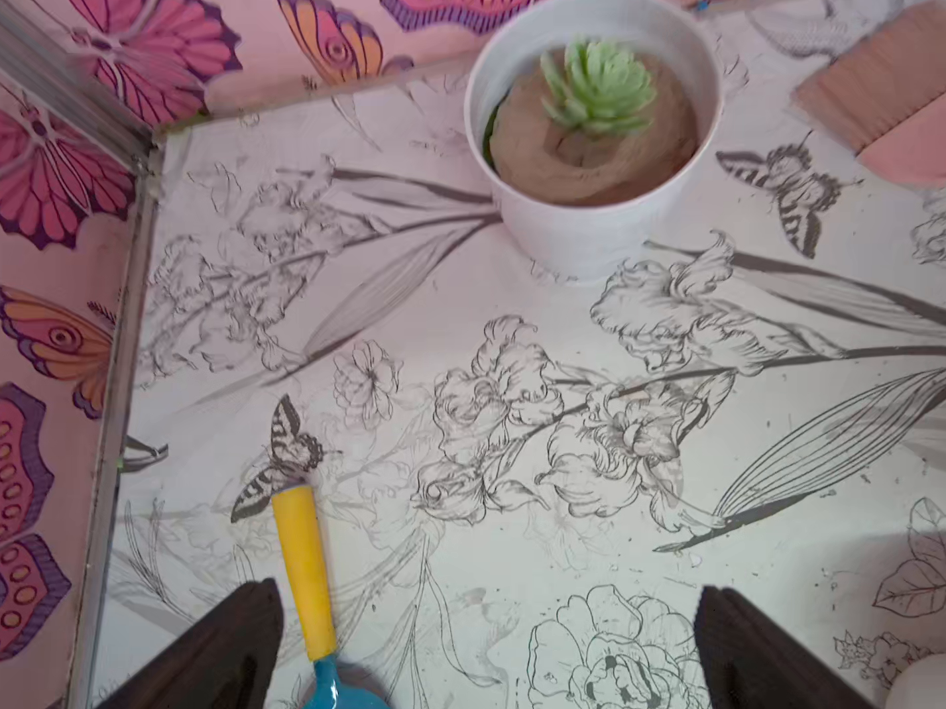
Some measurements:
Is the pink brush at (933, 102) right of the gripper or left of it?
Right.
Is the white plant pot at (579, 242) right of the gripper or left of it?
Right.
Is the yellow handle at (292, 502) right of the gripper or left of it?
Left.
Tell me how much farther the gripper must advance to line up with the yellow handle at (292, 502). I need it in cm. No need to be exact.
16 cm.
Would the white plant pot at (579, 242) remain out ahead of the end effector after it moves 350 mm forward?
No.
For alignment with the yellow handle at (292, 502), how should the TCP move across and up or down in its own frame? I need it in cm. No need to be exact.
14 cm left, then 13 cm down.
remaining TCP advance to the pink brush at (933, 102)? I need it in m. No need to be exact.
0.29 m.
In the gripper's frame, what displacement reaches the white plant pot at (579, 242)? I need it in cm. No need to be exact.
5 cm right, then 3 cm up, then 18 cm forward.
